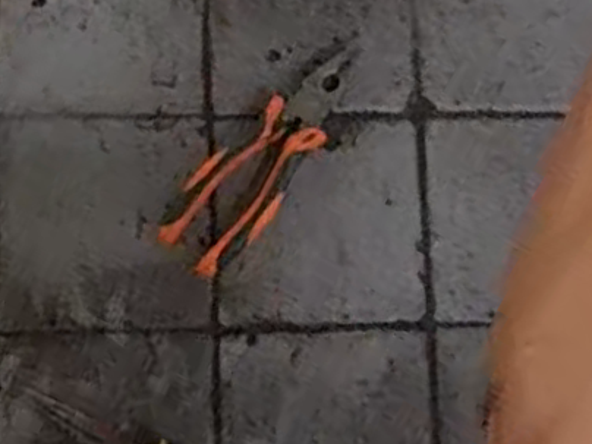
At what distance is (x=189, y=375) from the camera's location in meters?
0.67

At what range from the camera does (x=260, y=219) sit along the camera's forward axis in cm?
68.0

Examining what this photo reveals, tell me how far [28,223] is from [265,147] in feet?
0.59

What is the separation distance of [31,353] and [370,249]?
256 mm

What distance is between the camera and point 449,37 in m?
0.72

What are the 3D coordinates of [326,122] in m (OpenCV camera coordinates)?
(0.022, -0.073, 0.700)

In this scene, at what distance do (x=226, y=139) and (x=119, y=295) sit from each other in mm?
137

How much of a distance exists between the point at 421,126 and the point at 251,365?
0.714 ft

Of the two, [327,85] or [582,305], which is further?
[327,85]

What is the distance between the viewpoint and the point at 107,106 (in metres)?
0.69

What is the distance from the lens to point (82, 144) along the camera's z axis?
0.69 metres

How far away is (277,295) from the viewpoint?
26.91 inches

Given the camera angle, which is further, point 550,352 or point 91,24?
point 91,24

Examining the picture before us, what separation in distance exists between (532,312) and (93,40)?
1.601ft

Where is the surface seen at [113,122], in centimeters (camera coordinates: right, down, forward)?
(-13.4, -7.3, 68.9)

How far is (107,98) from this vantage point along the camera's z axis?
0.69 metres

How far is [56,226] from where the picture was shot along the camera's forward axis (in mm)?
676

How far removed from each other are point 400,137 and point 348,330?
0.491ft

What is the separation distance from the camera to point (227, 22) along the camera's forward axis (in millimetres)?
707

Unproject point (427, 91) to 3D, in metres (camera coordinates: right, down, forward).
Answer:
(0.097, -0.097, 0.717)

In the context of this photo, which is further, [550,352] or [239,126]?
[239,126]
